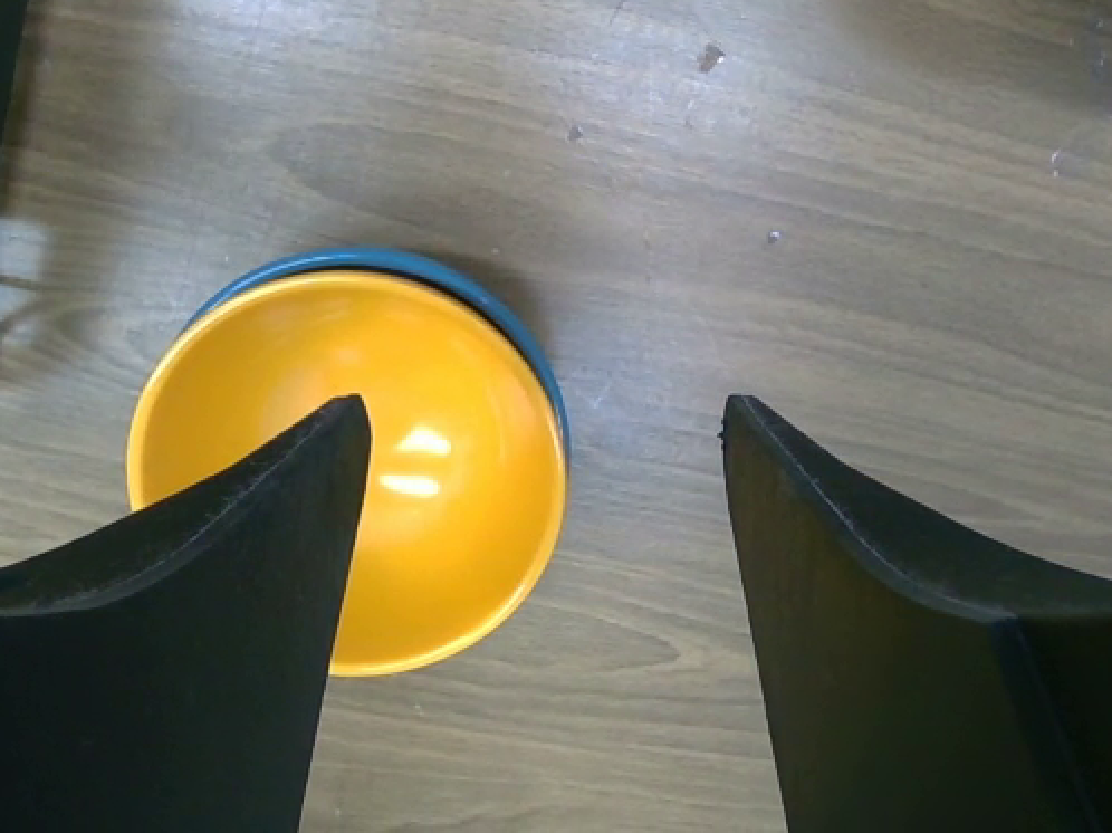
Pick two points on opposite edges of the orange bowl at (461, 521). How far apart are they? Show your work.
Physical size ≈ 11.0 cm
Edges: (196, 320), (527, 593)
Size in pixels = sqrt((527 - 196)^2 + (593 - 320)^2) = 429 px
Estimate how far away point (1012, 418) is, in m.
0.301
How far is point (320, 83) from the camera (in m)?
0.263
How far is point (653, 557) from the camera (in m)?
0.305
